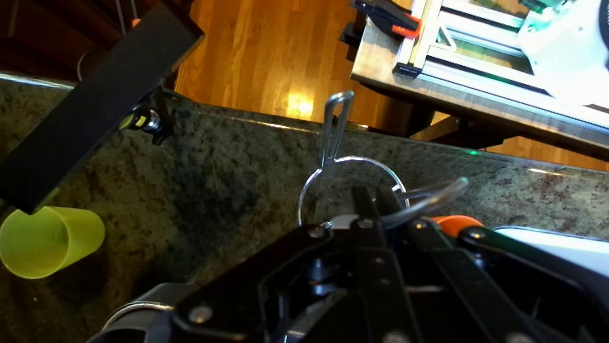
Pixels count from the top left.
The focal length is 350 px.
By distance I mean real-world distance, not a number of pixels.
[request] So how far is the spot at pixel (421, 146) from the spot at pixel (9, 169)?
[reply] 40.9cm
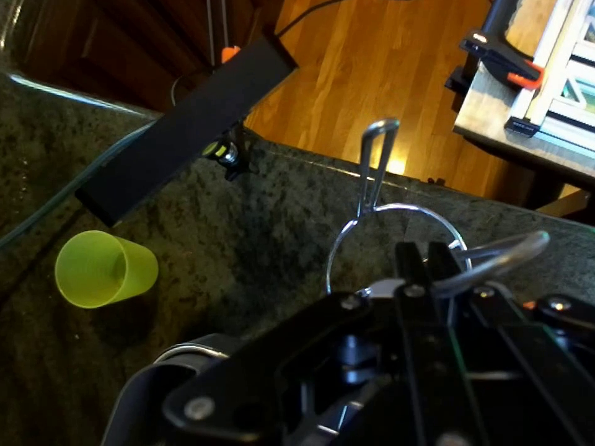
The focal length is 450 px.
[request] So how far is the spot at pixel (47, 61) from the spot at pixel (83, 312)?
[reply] 39.3cm
